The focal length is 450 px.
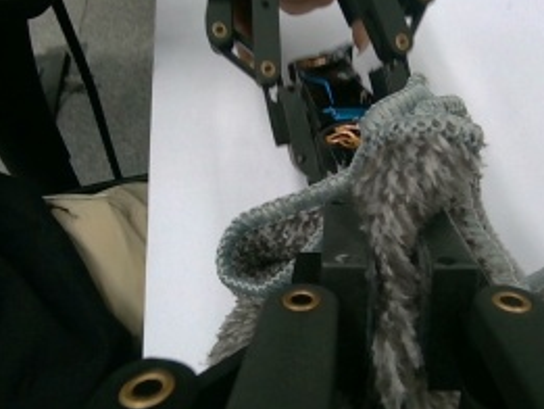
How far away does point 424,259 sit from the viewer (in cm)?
7.6

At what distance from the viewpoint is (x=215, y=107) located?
29.1 centimetres

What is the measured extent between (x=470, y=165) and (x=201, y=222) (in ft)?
0.585

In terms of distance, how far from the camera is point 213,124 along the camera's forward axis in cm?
28.3

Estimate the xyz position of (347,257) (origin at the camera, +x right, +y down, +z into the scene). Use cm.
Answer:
(1.3, 0.9, 7.6)

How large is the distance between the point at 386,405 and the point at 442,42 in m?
0.281

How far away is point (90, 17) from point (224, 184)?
1510 millimetres

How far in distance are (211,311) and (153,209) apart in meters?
0.069

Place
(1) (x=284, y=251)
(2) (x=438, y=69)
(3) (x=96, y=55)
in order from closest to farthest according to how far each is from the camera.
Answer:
(1) (x=284, y=251), (2) (x=438, y=69), (3) (x=96, y=55)

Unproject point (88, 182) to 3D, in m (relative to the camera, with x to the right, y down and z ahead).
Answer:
(-0.441, -0.054, 1.170)

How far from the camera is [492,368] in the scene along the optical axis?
0.189ft

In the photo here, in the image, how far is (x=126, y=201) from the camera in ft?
1.281

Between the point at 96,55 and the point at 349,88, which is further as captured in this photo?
the point at 96,55

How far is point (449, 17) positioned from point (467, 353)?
0.984 feet

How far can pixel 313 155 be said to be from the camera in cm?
17.3

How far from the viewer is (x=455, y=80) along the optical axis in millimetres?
274

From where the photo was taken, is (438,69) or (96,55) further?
(96,55)

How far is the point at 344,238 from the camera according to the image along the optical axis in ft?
0.270

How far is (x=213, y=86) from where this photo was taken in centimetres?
30.1

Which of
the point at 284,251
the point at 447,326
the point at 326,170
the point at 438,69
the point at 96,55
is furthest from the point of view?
the point at 96,55

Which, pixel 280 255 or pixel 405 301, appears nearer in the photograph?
pixel 405 301

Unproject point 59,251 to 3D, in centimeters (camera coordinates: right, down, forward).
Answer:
(-14.5, 3.2, 33.6)

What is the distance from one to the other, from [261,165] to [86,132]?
1.119m
